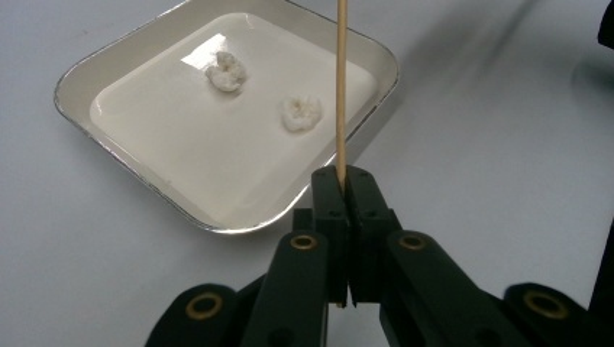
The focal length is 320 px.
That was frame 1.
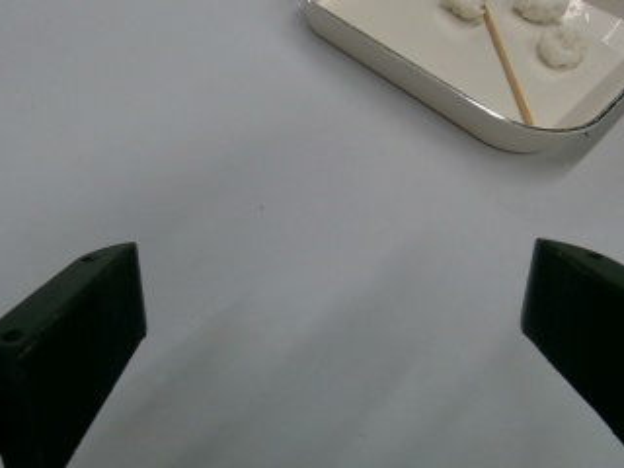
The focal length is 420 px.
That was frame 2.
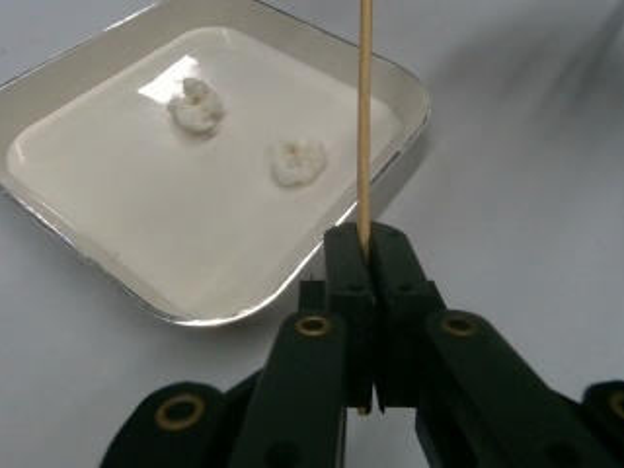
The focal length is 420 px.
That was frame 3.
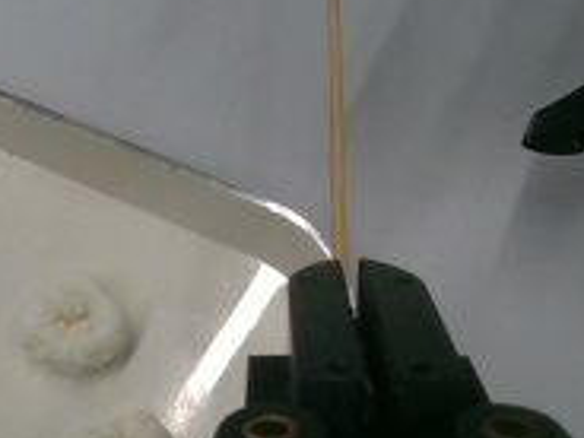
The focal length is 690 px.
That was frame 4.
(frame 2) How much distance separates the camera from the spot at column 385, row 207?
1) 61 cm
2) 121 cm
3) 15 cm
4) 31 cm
3) 15 cm

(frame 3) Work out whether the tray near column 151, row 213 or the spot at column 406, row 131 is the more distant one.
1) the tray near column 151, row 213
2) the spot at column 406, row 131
2) the spot at column 406, row 131

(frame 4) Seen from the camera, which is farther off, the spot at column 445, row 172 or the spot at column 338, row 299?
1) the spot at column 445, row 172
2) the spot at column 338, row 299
1) the spot at column 445, row 172

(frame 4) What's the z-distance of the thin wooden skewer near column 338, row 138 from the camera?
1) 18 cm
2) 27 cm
1) 18 cm

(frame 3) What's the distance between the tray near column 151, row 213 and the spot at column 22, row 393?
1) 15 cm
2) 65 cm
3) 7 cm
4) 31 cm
3) 7 cm

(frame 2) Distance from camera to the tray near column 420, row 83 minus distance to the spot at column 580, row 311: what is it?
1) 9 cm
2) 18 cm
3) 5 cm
1) 9 cm

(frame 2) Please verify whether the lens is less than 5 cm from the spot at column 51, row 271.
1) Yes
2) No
2) No

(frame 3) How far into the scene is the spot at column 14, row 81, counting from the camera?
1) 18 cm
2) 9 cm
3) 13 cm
1) 18 cm

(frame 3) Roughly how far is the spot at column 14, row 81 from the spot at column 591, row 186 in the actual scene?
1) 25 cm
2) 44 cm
1) 25 cm

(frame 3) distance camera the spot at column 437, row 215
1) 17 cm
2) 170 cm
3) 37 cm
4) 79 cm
1) 17 cm

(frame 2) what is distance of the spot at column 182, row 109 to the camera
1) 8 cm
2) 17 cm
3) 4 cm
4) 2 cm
2) 17 cm

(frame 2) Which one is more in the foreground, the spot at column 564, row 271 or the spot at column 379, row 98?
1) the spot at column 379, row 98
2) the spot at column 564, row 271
2) the spot at column 564, row 271

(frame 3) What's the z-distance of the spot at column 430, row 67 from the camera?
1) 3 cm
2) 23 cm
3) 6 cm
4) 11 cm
2) 23 cm

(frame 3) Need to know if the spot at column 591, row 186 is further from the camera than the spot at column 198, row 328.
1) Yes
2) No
1) Yes

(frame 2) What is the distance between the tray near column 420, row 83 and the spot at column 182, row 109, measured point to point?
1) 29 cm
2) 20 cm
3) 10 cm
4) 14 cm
3) 10 cm

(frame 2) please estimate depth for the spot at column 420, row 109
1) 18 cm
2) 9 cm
1) 18 cm

